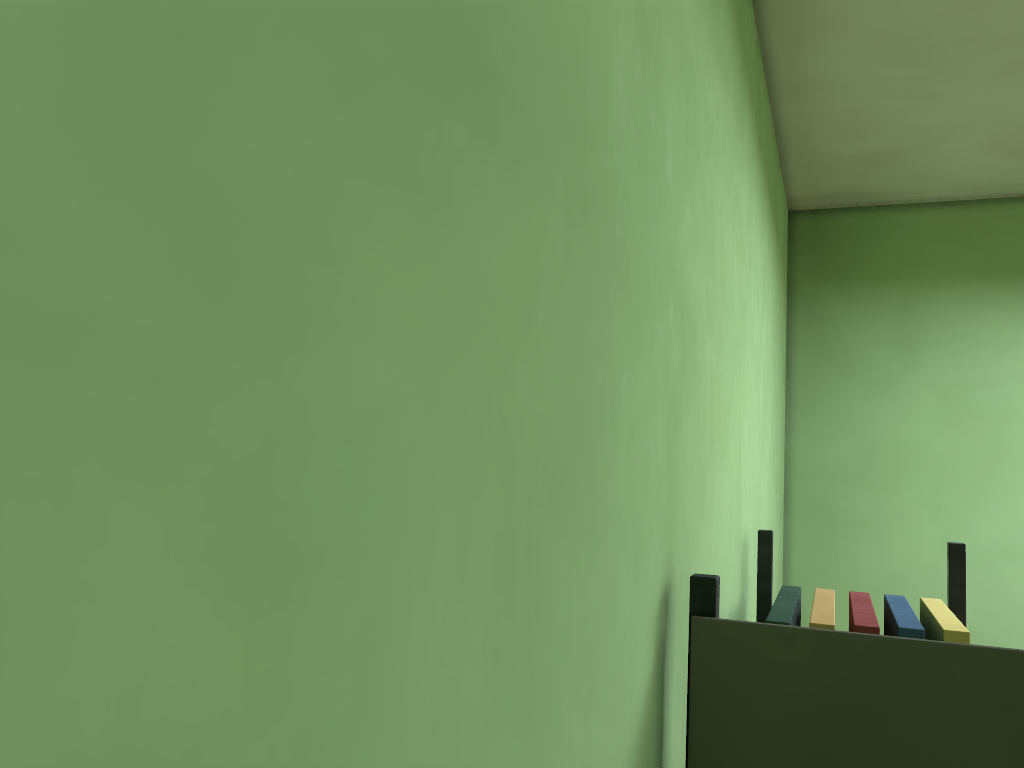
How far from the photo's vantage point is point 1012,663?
77.9cm

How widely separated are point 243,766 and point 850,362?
9.977 ft

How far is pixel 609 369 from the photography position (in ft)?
2.220

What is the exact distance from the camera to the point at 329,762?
30.4 cm

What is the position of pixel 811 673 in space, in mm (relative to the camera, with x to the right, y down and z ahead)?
(293, 283, 837)

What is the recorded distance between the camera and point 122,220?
214 mm

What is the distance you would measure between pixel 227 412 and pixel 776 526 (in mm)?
2620

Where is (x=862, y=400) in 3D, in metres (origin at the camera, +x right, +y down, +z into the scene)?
(1.224, 0.058, 2.988)

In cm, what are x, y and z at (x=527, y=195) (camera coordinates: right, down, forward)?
(0.9, -10.9, 49.4)

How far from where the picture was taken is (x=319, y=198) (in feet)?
0.968

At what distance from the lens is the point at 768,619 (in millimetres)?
1246

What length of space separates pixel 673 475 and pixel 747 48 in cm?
109.8

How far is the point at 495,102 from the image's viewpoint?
44.6cm

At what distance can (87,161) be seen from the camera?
20.4cm

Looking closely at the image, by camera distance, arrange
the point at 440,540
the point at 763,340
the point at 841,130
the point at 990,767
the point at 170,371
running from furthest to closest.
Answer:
the point at 841,130
the point at 763,340
the point at 990,767
the point at 440,540
the point at 170,371

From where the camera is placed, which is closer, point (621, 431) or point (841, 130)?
point (621, 431)

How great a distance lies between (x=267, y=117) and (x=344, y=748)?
22.2 cm

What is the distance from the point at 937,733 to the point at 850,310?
96.42 inches

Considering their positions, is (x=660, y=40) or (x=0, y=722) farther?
(x=660, y=40)

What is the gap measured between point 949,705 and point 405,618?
25.89 inches

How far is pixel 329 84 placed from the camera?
30.0cm

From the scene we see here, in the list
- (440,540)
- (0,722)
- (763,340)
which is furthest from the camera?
(763,340)

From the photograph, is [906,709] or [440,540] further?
[906,709]
